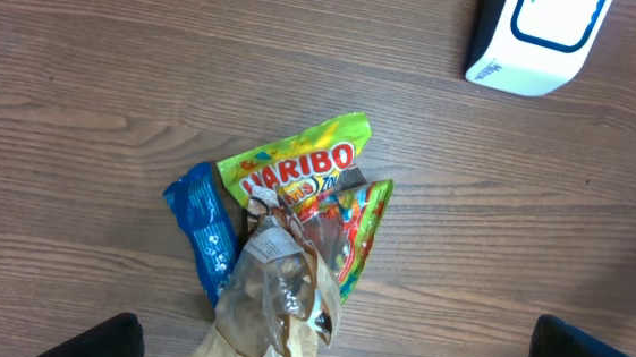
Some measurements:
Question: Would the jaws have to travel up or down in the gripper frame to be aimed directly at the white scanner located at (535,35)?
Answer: up

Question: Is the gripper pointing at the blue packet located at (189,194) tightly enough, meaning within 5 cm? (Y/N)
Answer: N

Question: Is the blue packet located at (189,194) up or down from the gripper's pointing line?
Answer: down

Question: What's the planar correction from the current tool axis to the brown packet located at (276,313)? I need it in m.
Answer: left by 0.039 m, then down by 0.110 m

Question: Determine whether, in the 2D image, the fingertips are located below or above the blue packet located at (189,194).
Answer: below

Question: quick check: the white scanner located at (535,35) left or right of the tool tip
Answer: right

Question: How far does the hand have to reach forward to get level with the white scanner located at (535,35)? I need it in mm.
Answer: 274 mm

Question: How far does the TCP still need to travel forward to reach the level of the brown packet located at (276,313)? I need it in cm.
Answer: 12.8 cm

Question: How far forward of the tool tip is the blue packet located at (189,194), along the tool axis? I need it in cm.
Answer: 20.4 cm

